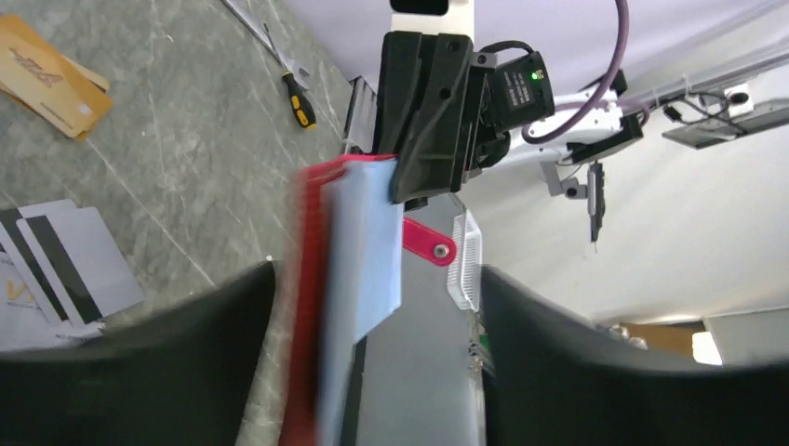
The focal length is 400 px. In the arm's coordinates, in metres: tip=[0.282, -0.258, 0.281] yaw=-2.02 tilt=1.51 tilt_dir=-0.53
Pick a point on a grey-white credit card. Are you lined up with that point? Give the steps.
Grey-white credit card: at (70, 239)
Going straight down, the gripper lands at: (69, 368)
Error right in the picture ≈ -0.037 m
Error up in the picture ≈ 0.084 m
Picture right, in the arm's axes = (cos(yaw), sin(yaw)) = (cos(-2.02), sin(-2.02)) = (-0.434, -0.901)
Picture up, in the arm's axes = (-sin(yaw), cos(yaw)) = (0.901, -0.434)
Move = error right × picture right + error up × picture up = -0.037 × (-0.434, -0.901) + 0.084 × (0.901, -0.434) = (0.092, -0.003) m
Goal = tip + move = (0.282, -0.258) + (0.092, -0.003) = (0.374, -0.261) m
Length of the move = √(0.092² + (-0.003)²) = 0.092 m
Lined up (within 0.02 m)? 0.092 ≥ 0.02, so no
